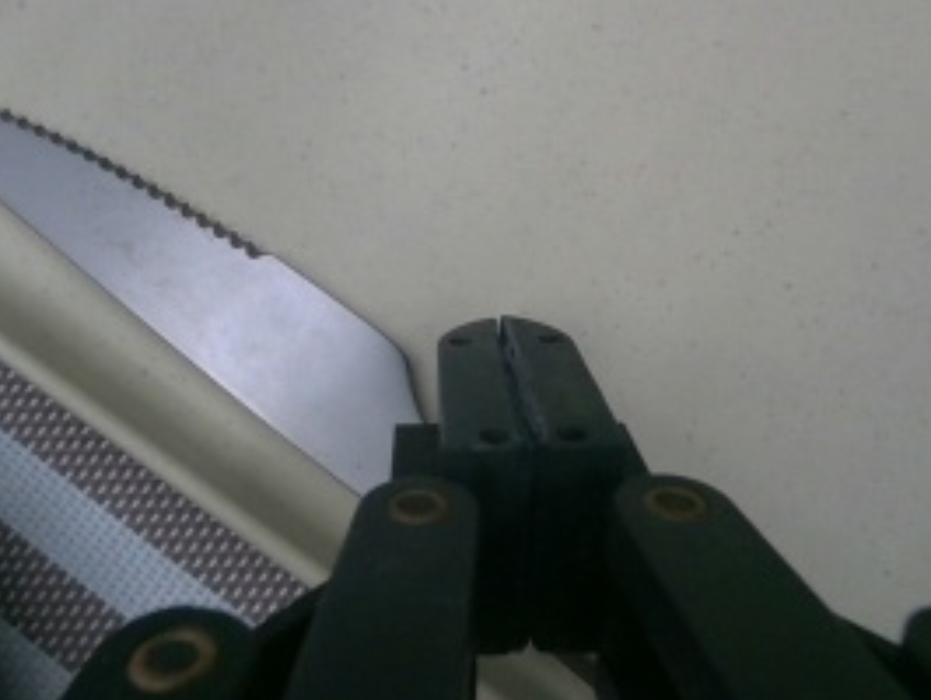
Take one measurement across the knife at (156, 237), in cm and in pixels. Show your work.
Real span ~ 1.8 cm
Endpoints: (112, 292), (185, 203)
Apparent span = sqrt((185 - 112)**2 + (292 - 203)**2) = 115 px
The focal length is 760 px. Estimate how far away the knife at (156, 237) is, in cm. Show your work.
Distance from the camera = focal length * real span / apparent span = 760 * 1.8 / 115 = 11.9 cm
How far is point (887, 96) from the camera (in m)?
0.121
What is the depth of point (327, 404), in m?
0.119
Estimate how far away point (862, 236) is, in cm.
12.0
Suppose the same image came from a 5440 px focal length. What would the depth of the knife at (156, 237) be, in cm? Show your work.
Distance from the camera = focal length * real span / apparent span = 5440 * 1.8 / 115 = 85.1 cm
